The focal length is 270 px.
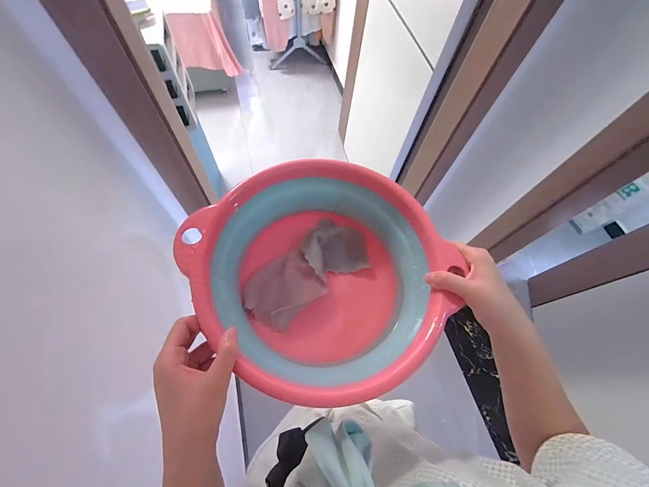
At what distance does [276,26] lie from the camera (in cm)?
201.3

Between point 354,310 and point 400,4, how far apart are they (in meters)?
1.131

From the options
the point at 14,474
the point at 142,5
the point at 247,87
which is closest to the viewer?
the point at 14,474

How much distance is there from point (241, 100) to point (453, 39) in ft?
6.194

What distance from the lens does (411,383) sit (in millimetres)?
535

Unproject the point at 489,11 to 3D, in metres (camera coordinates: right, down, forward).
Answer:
(0.410, -0.575, 0.677)

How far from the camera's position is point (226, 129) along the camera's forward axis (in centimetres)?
214.3

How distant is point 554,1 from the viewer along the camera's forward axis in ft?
1.954

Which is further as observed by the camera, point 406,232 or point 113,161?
point 113,161

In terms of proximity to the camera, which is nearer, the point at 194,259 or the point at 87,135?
the point at 194,259

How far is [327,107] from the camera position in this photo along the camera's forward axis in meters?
2.537

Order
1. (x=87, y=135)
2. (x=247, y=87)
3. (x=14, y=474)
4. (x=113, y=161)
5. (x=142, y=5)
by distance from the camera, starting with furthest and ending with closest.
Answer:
(x=247, y=87)
(x=142, y=5)
(x=113, y=161)
(x=87, y=135)
(x=14, y=474)

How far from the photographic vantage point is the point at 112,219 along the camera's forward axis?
585 mm

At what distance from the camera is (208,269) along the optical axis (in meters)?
0.281

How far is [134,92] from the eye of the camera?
513 millimetres

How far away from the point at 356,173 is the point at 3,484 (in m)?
0.526

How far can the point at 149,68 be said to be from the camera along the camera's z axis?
0.534m

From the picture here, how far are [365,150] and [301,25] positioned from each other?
47.42 inches

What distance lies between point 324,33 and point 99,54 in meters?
2.158

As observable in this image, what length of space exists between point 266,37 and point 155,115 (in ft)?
6.550

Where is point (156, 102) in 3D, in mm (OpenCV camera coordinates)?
(-337, -282, 548)

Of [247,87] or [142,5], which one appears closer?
[142,5]

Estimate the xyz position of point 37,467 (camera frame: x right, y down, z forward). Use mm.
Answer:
(-351, 274, 335)
